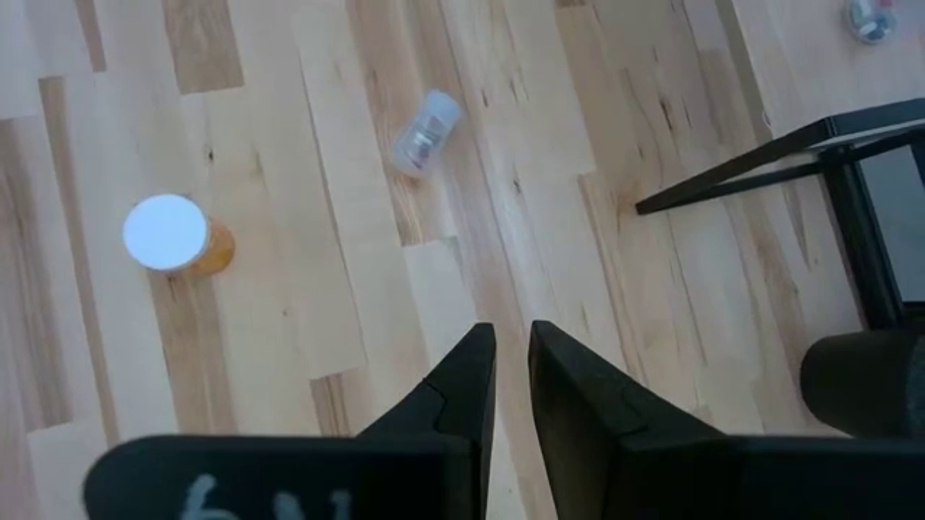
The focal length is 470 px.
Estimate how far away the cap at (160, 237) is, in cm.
26.1
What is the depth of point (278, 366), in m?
0.335
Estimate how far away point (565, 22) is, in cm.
41.0
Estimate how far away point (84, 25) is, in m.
0.336
